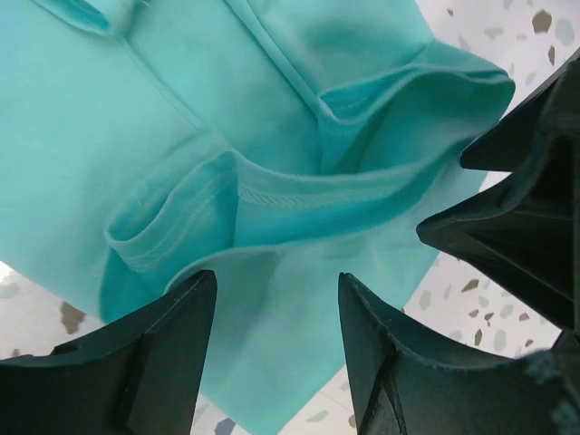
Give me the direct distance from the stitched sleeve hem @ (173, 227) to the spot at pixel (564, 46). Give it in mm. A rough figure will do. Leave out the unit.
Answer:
315
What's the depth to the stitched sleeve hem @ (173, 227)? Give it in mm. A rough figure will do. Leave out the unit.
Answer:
158
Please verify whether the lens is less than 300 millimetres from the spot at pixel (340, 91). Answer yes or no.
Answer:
yes
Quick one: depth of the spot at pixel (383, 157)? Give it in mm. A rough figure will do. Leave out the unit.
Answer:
184
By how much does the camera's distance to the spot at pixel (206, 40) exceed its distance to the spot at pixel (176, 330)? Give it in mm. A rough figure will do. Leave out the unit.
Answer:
71
